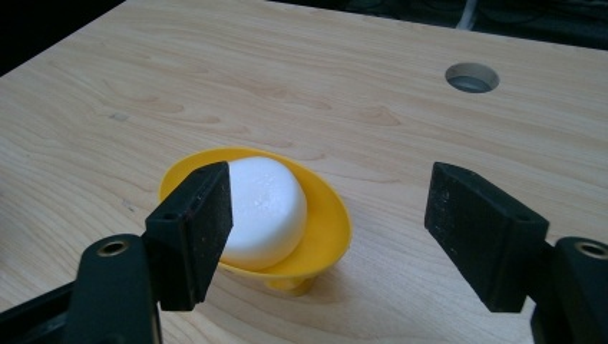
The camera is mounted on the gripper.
[INFO] farther item, the bowl vs the surface at <253, 49>: the surface at <253, 49>
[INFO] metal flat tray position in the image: no metal flat tray in this image
[INFO] camera range to the surface at <406, 317>: 18.7 centimetres
